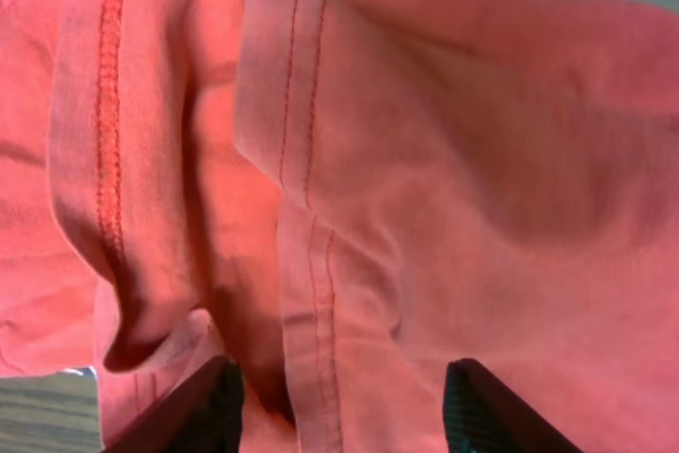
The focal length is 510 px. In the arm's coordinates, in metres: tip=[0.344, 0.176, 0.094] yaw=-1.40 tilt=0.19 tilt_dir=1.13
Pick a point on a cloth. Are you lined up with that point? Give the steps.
Cloth: pixel (348, 161)
Going straight down, the gripper lands at: (376, 238)
Gap right in the picture ≈ -0.010 m
Gap up in the picture ≈ 0.025 m
Picture right, in the arm's axes = (cos(yaw), sin(yaw)) = (cos(-1.40), sin(-1.40)) = (0.170, -0.985)
Picture up, in the arm's axes = (-sin(yaw), cos(yaw)) = (0.985, 0.170)
Move = gap right * picture right + gap up * picture up = -0.010 * (0.170, -0.985) + 0.025 * (0.985, 0.170) = (0.023, 0.014) m
Target = tip + move = (0.344, 0.176) + (0.023, 0.014) = (0.367, 0.190) m
Distance to move = sqrt(0.023^2 + 0.014^2) = 0.027 m
Lined up (within 0.02 m)? 0.027 >= 0.02, so no
